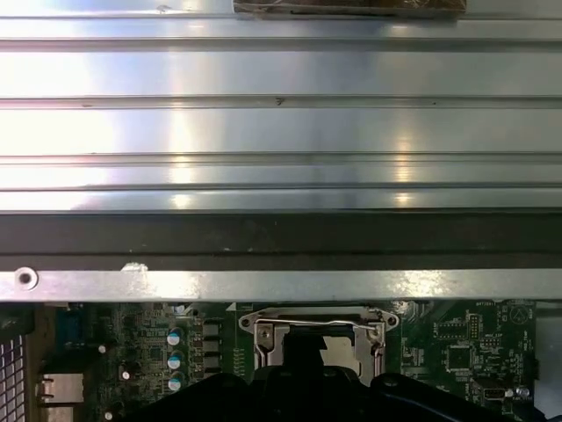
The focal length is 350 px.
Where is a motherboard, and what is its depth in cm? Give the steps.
Pixel: (469, 347)
Endpoints: (94, 362), (534, 358)
Size in the image = sqrt((534 - 94)^2 + (362 - 358)^2) = 440 px
Physical size ≈ 28.6 cm
Depth = focal length * physical size / size in the image = 350 * 28.6 / 440 = 22.8 cm
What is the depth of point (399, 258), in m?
0.073
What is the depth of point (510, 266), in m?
0.074
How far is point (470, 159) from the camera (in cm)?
25.7
